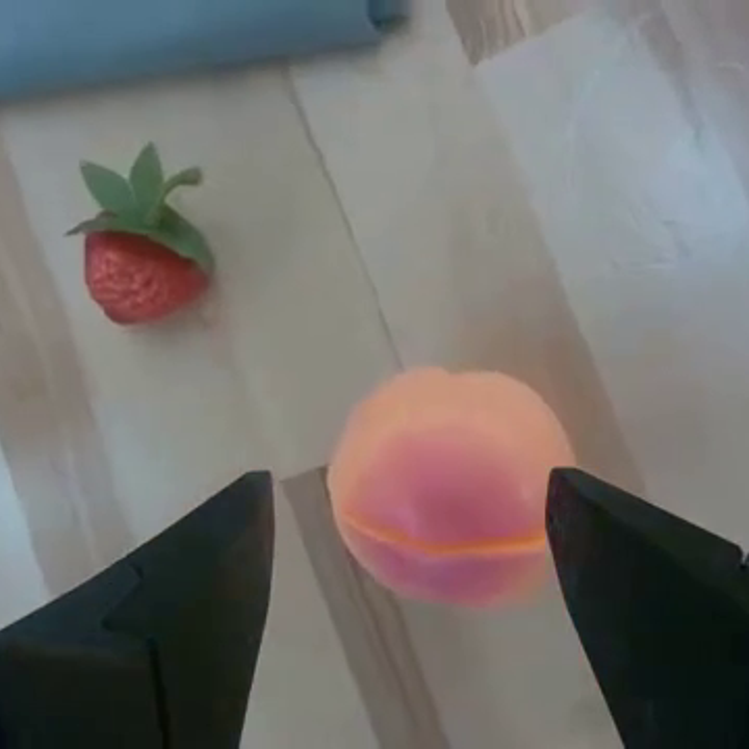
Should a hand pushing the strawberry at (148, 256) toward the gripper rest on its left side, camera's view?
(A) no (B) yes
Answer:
B
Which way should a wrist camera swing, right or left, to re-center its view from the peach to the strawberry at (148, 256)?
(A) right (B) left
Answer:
B
